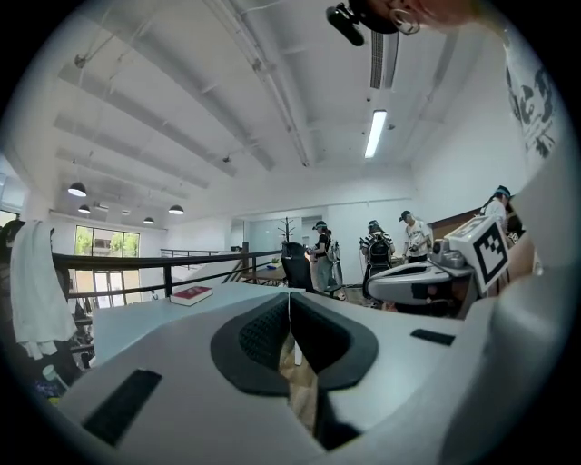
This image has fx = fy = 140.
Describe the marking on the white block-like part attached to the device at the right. It has a black-and-white square marker pattern, like a fiducial tag.
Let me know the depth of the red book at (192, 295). 2.4 ft
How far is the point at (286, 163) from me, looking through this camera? 13.7 ft
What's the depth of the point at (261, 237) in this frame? 17.8 ft
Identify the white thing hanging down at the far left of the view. It is a piece of white cloth, like a towel or garment.
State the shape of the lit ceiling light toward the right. Long, narrow and straight
